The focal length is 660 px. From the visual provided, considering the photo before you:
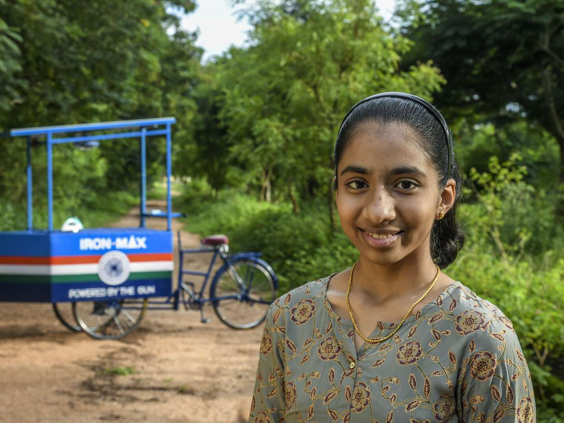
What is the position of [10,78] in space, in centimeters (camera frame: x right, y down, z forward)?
(-398, -195, 964)

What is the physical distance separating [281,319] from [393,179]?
43cm

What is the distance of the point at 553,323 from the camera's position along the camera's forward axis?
5.24 meters

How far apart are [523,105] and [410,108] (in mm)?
13741

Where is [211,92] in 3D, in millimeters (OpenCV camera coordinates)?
(-2700, -4545, 25086)

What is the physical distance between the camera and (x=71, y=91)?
12073mm

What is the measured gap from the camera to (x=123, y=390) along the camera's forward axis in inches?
221

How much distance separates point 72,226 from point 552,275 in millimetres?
4847

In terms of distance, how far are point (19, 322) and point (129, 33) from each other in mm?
6693

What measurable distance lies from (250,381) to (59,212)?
1438 centimetres

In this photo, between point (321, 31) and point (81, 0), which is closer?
point (321, 31)

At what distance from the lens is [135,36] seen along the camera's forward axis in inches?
524

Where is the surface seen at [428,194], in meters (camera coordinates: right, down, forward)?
(0.31, -0.04, 1.39)

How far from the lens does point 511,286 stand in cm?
585

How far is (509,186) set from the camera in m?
11.4

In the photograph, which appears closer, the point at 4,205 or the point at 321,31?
the point at 321,31

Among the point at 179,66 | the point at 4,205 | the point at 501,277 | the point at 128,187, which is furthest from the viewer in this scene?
the point at 128,187

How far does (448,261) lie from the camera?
1614mm

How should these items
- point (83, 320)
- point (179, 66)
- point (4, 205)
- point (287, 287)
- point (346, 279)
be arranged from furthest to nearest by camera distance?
point (179, 66) > point (4, 205) > point (287, 287) > point (83, 320) > point (346, 279)

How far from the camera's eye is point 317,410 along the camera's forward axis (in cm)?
140

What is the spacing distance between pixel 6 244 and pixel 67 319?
1.69 m

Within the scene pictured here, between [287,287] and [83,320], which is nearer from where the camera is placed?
[83,320]

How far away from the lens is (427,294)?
4.63 feet
